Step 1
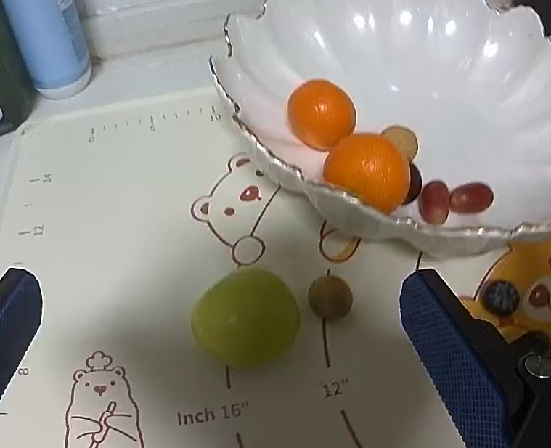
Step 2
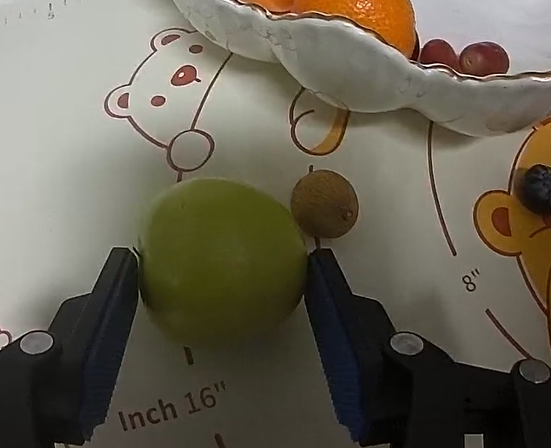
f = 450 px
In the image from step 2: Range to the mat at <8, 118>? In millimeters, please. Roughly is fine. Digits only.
173

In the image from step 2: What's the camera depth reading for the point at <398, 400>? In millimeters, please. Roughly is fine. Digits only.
73

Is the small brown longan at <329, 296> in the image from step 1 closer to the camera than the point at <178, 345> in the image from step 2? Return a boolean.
False

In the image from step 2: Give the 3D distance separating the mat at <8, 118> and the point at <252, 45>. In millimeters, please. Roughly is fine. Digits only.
119

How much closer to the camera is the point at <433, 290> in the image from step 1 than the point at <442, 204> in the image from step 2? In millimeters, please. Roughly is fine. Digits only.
63

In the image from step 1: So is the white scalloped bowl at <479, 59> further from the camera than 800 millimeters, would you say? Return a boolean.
False

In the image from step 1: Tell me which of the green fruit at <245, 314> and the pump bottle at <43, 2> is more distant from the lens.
pump bottle

